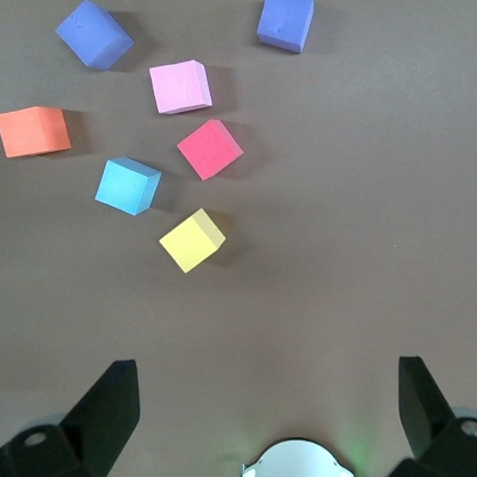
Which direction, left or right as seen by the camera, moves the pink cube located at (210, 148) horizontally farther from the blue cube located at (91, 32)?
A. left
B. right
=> B
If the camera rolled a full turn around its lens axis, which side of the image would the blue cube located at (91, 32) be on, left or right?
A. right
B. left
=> B
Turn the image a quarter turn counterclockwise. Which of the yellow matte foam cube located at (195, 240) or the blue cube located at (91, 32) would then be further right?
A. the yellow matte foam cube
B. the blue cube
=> A
